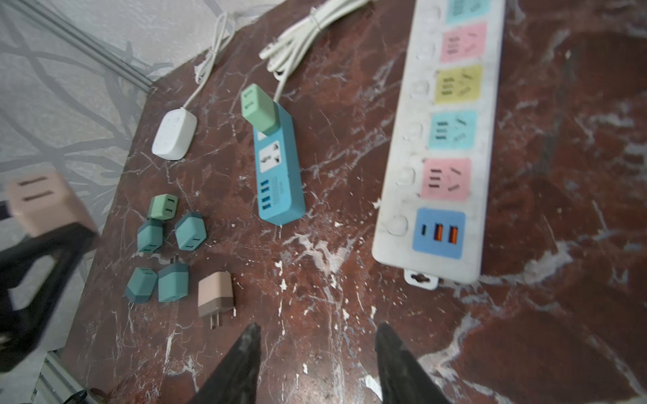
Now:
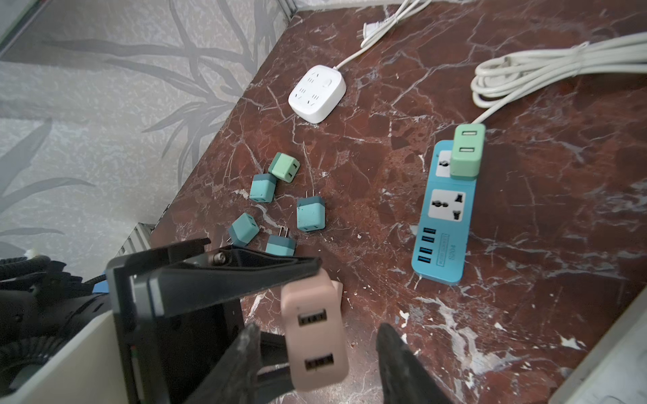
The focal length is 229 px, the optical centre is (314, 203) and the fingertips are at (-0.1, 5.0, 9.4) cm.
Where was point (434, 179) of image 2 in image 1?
[258, 144]
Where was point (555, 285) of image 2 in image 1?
[358, 170]
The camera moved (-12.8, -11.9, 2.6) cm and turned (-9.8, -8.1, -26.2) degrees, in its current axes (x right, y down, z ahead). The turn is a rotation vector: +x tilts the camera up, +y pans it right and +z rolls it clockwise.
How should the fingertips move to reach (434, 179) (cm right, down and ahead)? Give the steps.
Match in image 1: (258, 144)
Lens distortion: small
Corrected for the turn = (258, 144) rotated by (9.8, 8.1, 26.2) degrees = (330, 90)
Parallax in x = 330 − 434 = -104 px
Pixels from centre = 330 − 314 = 16 px
Depth = (focal length × move right − pixels from centre × move ahead) ÷ parallax = (229 × (-12.8) − 16 × 2.6) ÷ (-104) = (-2931.2 − 41.6) ÷ (-104) = -2972.8 ÷ (-104) = 28.6 cm
Right of the camera ≈ 15.1 cm
Down from the camera ≈ -2.8 cm
From the fingertips = (right, down, depth) − fingertips = (15.1, -2.8, 28.6) − (-0.1, 5.0, 9.4) = (15.2, -7.8, 19.2) cm
Between the fingers? no
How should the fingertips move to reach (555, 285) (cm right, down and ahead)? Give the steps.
Match in image 1: (358, 170)
Lens distortion: small
Corrected for the turn = (358, 170) rotated by (9.8, 8.1, 26.2) degrees = (414, 160)
Parallax in x = 414 − 555 = -141 px
Pixels from centre = 414 − 314 = 100 px
Depth = (focal length × move right − pixels from centre × move ahead) ÷ parallax = (229 × (-12.8) − 100 × 2.6) ÷ (-141) = (-2931.2 − 260) ÷ (-141) = -3191.2 ÷ (-141) = 22.6 cm
Right of the camera ≈ 23.9 cm
Down from the camera ≈ 7.6 cm
From the fingertips = (right, down, depth) − fingertips = (23.9, 7.6, 22.6) − (-0.1, 5.0, 9.4) = (24.0, 2.6, 13.2) cm
Between the fingers? no
